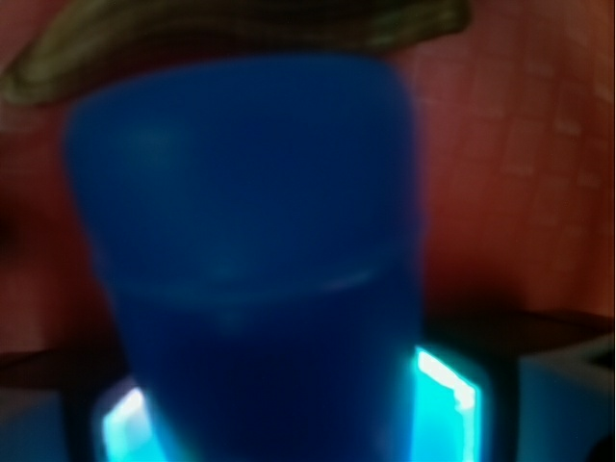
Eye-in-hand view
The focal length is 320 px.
Depth estimate for pixel (533, 224), please. Give it in centimeters. Number only.
=> 6.3
How far away does pixel (549, 192) sit from the point where this was shot, in centimeters? Number only.
=> 6.1
Is pixel (478, 85) less than 8 centimeters away from where the picture was taken?
=> yep
depth of pixel (479, 157)
Give it in centimeters. Number only.
=> 5.8
i need the depth for pixel (464, 178)
Give it in centimeters. Number only.
=> 6.0
From pixel (549, 192), how far is pixel (533, 224), in centimeters? Number only.
=> 0.7
